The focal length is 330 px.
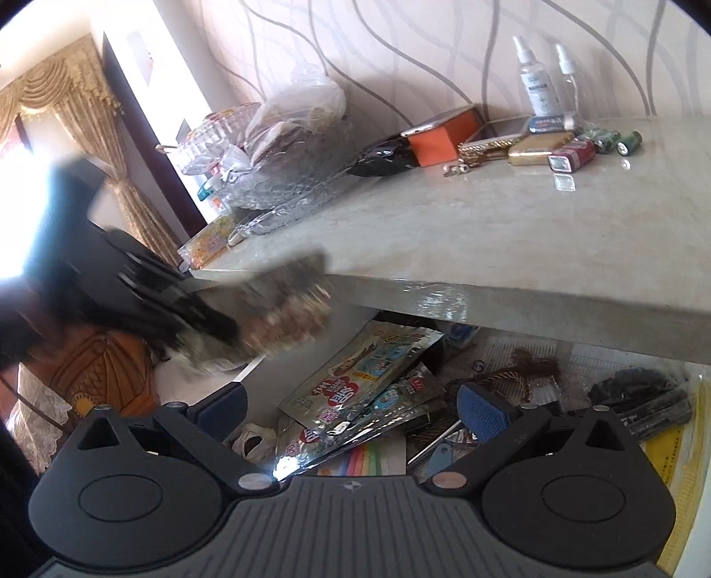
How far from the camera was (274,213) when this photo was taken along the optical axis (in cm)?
52.1

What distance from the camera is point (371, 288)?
0.758ft

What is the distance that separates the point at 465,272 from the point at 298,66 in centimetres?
63.0

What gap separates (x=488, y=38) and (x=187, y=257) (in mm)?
723

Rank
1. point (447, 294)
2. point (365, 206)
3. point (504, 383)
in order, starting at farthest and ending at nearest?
point (365, 206), point (504, 383), point (447, 294)

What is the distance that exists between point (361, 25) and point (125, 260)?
0.530 meters

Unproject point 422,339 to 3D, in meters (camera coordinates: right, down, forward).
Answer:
(0.066, 0.032, 0.319)

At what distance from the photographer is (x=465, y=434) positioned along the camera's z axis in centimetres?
22.5

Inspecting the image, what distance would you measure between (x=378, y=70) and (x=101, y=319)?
1.854ft

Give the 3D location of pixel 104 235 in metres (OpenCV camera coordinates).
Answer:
(-0.208, -0.059, 0.214)

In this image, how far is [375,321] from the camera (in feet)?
1.280

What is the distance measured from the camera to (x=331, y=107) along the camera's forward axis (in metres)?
0.475

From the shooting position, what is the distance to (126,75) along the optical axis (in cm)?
101.2

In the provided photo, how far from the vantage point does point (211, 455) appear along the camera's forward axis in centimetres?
6.3

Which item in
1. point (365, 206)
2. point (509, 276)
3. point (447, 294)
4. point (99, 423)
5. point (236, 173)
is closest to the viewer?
point (99, 423)

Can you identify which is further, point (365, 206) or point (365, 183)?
point (365, 183)

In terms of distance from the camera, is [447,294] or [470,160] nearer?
[447,294]

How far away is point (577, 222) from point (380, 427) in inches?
7.83

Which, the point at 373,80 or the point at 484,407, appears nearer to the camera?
the point at 484,407

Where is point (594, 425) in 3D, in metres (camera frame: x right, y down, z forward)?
(0.063, 0.032, 0.067)

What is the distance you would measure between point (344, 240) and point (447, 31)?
1.213ft

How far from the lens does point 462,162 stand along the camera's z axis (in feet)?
1.117

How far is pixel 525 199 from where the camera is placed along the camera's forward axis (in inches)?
8.17
